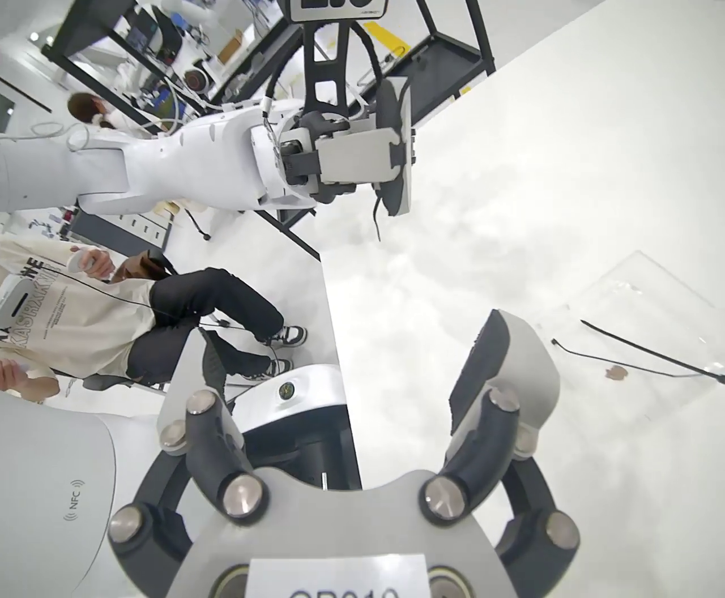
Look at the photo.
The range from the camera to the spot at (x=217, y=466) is 65 mm.
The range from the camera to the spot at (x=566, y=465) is 194 mm.
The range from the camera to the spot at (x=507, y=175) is 305 mm.
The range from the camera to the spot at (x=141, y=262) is 1045 mm.
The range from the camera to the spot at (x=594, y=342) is 210 mm.
